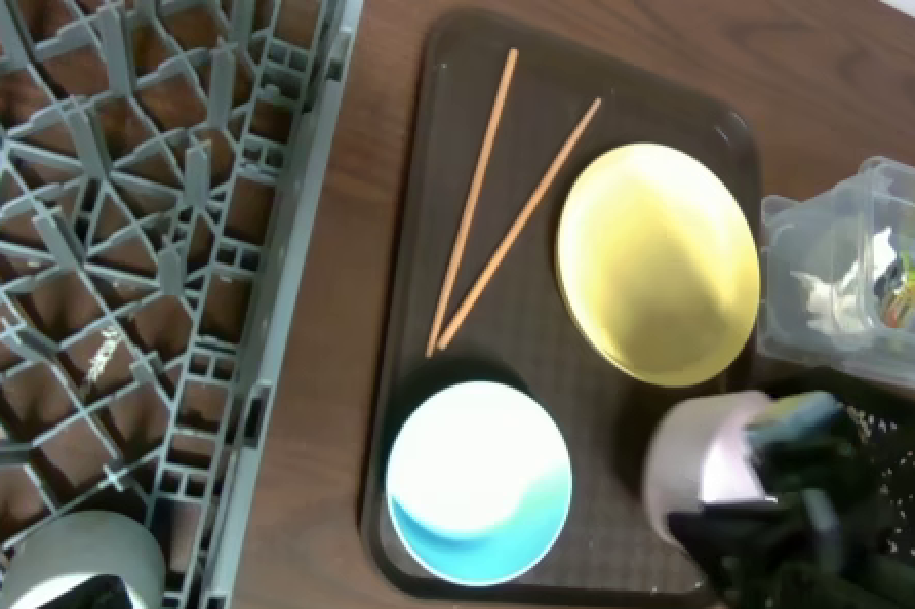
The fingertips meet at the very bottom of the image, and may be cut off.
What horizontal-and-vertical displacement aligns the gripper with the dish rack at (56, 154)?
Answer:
Left by 21.4 cm, up by 1.8 cm
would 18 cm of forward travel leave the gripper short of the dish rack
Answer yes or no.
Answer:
Yes
